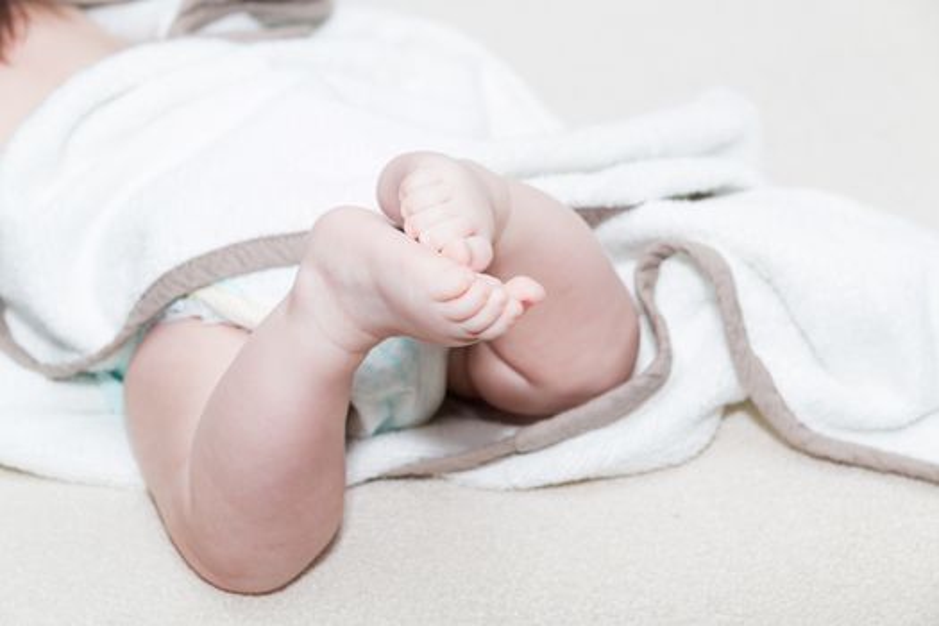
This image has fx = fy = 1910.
### What's the depth of the white diaper in this frame?
80.2 centimeters

### nearer the camera? the point at (x=226, y=11) or the point at (x=705, y=337)
the point at (x=705, y=337)

### Give me the direct distance from the point at (x=226, y=11) to the white diaper at (x=378, y=378).
35.2 centimeters

### Let me know whether the point at (x=820, y=351) is farther from the camera than 40 centimeters.
yes

